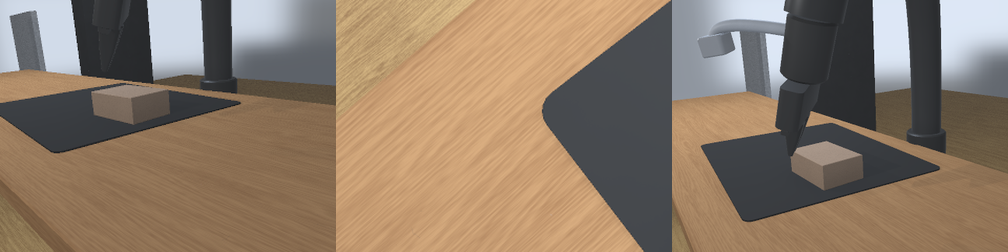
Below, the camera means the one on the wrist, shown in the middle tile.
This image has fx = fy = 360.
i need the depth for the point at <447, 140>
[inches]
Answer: Roughly 9 in from the viewpoint.
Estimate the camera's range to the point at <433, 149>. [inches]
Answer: Around 9 in.
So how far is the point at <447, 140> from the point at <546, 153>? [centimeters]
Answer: Around 6 cm, point to point.
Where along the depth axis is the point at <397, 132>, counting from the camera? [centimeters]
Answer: It's roughly 23 cm from the lens.
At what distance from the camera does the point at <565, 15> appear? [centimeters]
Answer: Somewhere near 23 cm.
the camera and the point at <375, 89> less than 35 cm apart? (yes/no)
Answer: Yes
